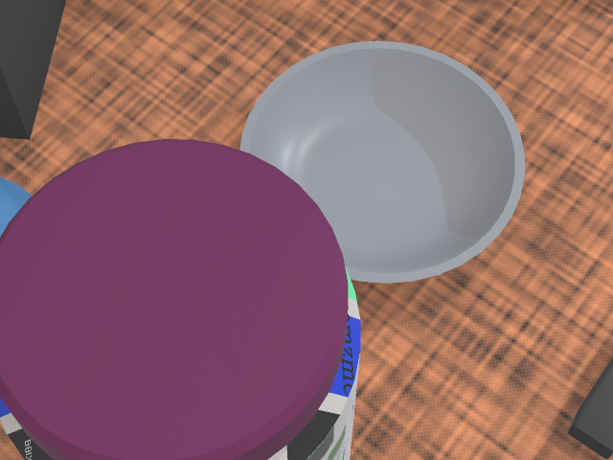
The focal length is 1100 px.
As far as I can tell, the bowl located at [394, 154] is 0.357 meters from the camera.
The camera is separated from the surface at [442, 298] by 0.337 meters.
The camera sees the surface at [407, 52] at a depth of 0.360 meters.
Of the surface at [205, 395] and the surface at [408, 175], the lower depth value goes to the surface at [205, 395].
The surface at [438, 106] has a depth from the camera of 0.362 meters.
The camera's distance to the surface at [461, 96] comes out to 0.357 meters.
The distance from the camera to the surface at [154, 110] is 0.371 meters.
